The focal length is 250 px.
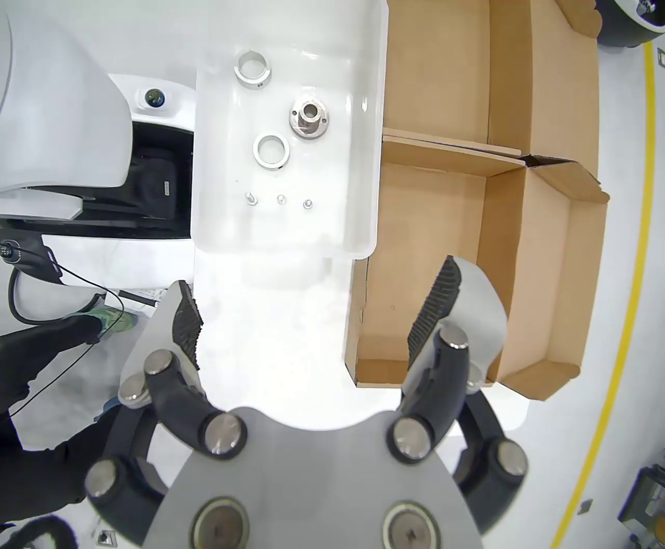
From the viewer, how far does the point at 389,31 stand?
1.130 ft

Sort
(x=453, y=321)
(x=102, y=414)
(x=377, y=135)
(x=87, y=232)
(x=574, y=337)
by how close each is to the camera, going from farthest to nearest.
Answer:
(x=102, y=414), (x=87, y=232), (x=574, y=337), (x=377, y=135), (x=453, y=321)

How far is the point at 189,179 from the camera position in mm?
767

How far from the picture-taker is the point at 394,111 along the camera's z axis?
1.171ft

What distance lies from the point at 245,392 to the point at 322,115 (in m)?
0.417

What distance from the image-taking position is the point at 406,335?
0.391m

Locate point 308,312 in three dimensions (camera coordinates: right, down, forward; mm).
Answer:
(-17, 70, 376)

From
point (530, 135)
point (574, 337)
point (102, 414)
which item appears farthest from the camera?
point (102, 414)

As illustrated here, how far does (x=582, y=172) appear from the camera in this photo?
1.032 feet

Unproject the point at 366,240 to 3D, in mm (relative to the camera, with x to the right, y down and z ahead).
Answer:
(54, -29, 290)

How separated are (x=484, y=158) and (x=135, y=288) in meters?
0.849

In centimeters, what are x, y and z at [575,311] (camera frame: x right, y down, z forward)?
(47.7, 8.4, 42.3)

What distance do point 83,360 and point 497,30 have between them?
1590 mm

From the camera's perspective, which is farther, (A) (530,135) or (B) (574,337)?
(B) (574,337)

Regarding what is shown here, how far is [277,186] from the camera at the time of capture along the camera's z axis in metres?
0.354

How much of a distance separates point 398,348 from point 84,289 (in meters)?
1.223

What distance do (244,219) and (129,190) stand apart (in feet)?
1.885

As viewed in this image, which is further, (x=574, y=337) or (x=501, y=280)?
(x=574, y=337)

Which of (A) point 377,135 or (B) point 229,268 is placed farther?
(B) point 229,268

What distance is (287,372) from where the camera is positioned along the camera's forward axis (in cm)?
38.3

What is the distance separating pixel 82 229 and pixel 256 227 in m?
0.629

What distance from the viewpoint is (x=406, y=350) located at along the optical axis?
393mm

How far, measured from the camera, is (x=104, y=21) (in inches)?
33.19
